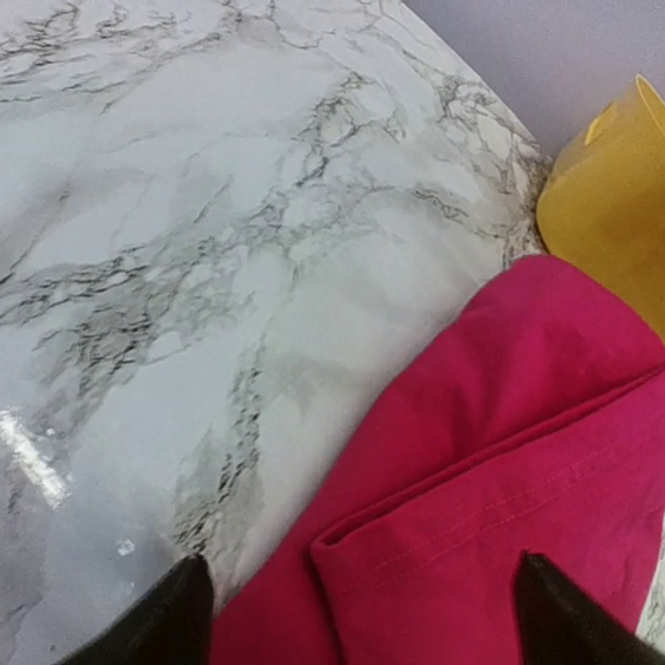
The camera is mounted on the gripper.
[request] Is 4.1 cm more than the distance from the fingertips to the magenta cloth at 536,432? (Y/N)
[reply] N.
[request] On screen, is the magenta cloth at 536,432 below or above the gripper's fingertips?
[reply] Above.
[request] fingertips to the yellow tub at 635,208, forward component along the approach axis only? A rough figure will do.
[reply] Approximately 8 in.
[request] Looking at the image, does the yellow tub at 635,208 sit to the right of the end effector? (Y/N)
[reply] Y.
